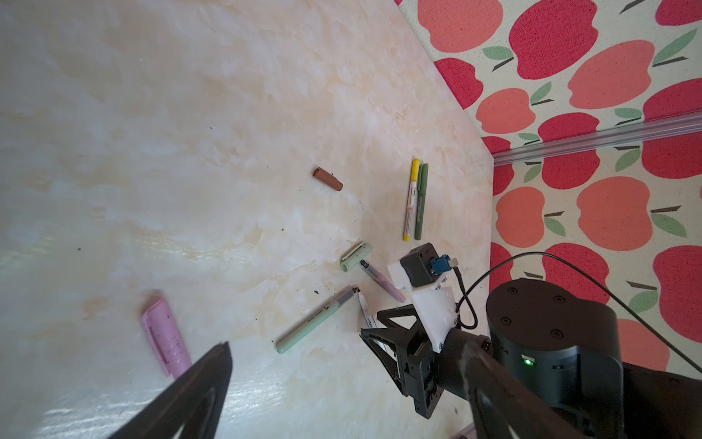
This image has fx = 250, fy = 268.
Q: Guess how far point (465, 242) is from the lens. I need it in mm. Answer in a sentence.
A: The distance from the camera to point (465, 242) is 612mm.
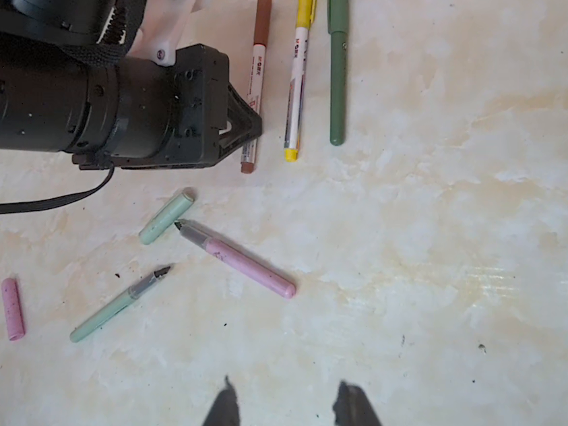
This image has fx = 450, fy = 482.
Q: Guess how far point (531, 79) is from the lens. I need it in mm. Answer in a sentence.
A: The distance from the camera to point (531, 79) is 271mm.
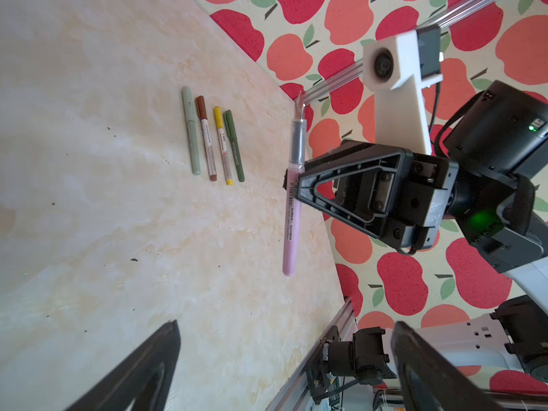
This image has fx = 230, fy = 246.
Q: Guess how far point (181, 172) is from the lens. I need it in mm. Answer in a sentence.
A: The distance from the camera to point (181, 172) is 329mm.
